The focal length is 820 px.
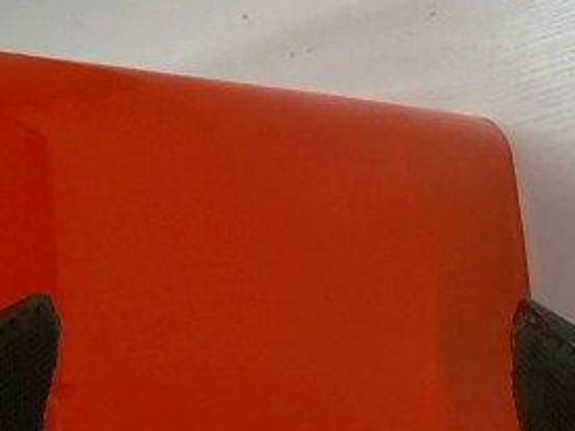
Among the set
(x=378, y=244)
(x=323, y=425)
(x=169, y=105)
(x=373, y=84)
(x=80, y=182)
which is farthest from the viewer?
(x=373, y=84)

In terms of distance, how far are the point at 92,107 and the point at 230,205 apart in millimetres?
57

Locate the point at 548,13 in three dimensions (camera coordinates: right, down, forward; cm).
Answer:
(14.6, -11.2, 44.9)

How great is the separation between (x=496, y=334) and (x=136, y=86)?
24.5 cm

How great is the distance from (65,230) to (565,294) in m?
0.326

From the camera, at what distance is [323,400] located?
28.9 cm

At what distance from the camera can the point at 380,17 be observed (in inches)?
20.41

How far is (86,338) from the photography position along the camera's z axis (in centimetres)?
21.1

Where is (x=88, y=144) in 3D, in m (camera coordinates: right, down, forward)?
(-0.055, -0.020, 0.229)

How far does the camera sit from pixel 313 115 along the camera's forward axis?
1.080 feet

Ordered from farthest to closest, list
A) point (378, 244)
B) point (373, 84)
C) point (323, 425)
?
1. point (373, 84)
2. point (378, 244)
3. point (323, 425)

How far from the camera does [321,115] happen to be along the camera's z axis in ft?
1.094

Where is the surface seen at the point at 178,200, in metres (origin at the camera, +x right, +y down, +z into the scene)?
(-0.033, -0.004, 0.252)

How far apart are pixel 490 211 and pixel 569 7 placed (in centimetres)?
12.1

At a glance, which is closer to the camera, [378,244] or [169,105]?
[169,105]

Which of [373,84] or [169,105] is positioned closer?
[169,105]

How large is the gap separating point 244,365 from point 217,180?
61 millimetres

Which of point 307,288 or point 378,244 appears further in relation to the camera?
point 378,244

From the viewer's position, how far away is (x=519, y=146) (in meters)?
0.467

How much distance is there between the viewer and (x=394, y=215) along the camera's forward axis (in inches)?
13.97

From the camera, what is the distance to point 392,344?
0.334 meters

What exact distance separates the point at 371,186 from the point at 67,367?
17.3 cm

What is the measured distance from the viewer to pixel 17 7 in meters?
0.765
